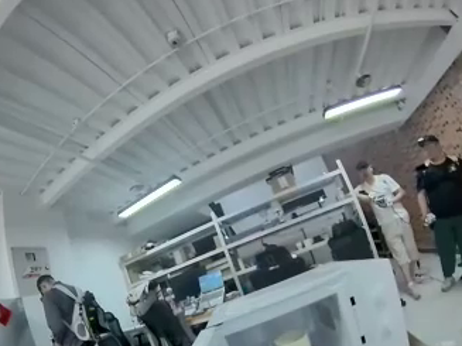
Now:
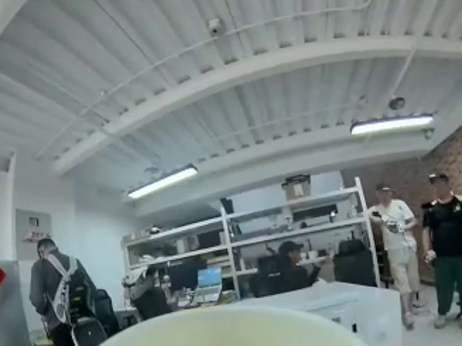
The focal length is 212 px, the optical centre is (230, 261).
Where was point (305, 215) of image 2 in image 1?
[295, 205]
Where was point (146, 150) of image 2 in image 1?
[128, 169]
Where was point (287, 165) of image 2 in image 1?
[268, 160]
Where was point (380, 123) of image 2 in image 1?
[351, 103]
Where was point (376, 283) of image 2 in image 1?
[373, 258]
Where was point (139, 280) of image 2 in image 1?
[142, 296]
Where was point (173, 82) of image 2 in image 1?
[143, 99]
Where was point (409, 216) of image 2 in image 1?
[395, 188]
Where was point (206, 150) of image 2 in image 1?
[187, 159]
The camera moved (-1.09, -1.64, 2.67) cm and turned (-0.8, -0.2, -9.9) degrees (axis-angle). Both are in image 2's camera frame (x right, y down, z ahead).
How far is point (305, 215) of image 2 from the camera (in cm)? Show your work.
Match in image 1: (295, 205)
Lens distortion: small
Corrected for the turn = (295, 205) rotated by (0.8, 0.2, 9.9) degrees = (305, 214)
Disparity in y = 214 - 215 = -1 px, too small to triangulate
Depth ≈ 329.7 cm
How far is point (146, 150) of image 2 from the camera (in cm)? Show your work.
Match in image 1: (128, 169)
Lens distortion: too large to triangulate
Depth ≈ 269.9 cm
